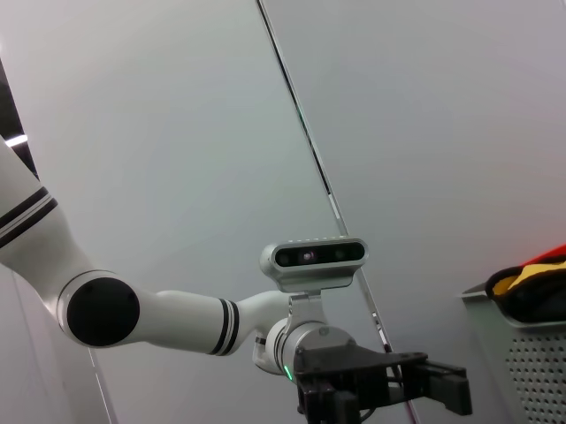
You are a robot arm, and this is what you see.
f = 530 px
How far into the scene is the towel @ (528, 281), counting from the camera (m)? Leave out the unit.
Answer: 0.481
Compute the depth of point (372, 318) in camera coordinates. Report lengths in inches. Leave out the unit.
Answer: 27.8
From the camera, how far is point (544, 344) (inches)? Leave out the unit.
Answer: 19.3
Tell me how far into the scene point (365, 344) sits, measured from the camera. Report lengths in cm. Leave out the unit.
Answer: 70.5
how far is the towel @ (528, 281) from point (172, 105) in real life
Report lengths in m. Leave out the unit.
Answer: 0.482
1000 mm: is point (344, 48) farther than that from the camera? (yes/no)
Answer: No.
